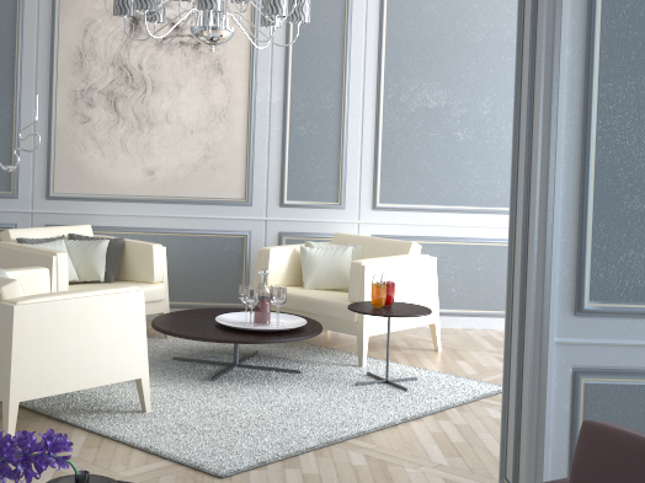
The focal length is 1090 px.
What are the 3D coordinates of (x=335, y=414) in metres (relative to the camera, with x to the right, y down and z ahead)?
(0.05, 0.76, 4.89)

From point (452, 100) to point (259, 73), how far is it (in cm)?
124

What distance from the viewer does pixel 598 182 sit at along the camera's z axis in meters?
3.33

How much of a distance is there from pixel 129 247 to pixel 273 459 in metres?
2.43

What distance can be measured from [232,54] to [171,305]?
64.0 inches

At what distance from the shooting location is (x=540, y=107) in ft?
10.8

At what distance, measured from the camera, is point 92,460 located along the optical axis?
163 inches

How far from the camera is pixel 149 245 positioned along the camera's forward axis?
6215 millimetres

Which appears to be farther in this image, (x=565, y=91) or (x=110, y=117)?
(x=110, y=117)

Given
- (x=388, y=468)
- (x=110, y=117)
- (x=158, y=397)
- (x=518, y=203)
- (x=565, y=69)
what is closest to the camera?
(x=565, y=69)

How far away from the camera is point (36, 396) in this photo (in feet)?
14.2

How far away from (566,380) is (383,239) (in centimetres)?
311

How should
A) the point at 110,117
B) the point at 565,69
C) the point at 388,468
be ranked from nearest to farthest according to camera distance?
the point at 565,69, the point at 388,468, the point at 110,117

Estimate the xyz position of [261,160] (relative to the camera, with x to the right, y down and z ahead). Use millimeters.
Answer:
(-385, -513, 6865)

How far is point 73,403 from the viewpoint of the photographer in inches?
191

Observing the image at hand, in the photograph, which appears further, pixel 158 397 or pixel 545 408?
pixel 158 397

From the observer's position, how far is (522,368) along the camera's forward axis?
3.45m

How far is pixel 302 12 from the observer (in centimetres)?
538

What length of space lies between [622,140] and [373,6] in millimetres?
3732

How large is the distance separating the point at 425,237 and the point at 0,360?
3369 millimetres

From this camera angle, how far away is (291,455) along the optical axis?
4292 mm

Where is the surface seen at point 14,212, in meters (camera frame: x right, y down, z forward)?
(-1.93, -0.18, 6.77)
